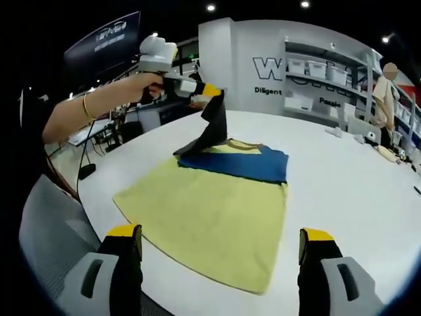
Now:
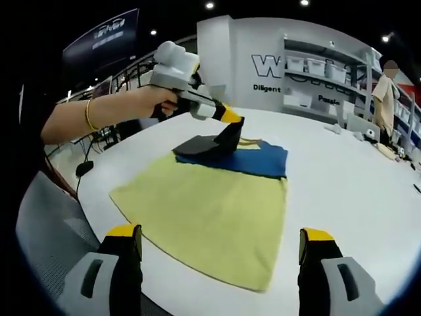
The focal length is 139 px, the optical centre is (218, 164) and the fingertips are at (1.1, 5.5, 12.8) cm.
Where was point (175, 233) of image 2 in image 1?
[176, 236]
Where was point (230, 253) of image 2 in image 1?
[230, 256]
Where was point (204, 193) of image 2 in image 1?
[205, 197]
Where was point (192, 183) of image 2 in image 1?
[193, 187]
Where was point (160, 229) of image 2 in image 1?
[162, 232]
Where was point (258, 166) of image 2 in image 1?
[259, 171]
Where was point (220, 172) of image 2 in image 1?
[222, 177]
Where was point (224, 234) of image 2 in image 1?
[224, 238]
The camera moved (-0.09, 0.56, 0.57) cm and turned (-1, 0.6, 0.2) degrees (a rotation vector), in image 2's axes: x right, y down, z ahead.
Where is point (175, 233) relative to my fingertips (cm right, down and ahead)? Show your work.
In image 1: (176, 236)
Lens distortion: too large to triangulate
Depth ~ 19.5 cm
Right of the camera ~ -6.8 cm
Down from the camera ~ 10.9 cm
Offset = (right, down, depth) - fingertips = (-6.8, 10.9, 19.5) - (1.1, 5.5, 12.8) = (-7.9, 5.4, 6.7) cm
Between the fingers? no
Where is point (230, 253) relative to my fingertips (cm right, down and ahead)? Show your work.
In image 1: (230, 256)
Lens distortion: too large to triangulate
Depth ~ 16.4 cm
Right of the camera ~ 1.7 cm
Down from the camera ~ 12.4 cm
Offset = (right, down, depth) - fingertips = (1.7, 12.4, 16.4) - (1.1, 5.5, 12.8) = (0.6, 6.9, 3.6) cm
Between the fingers? no
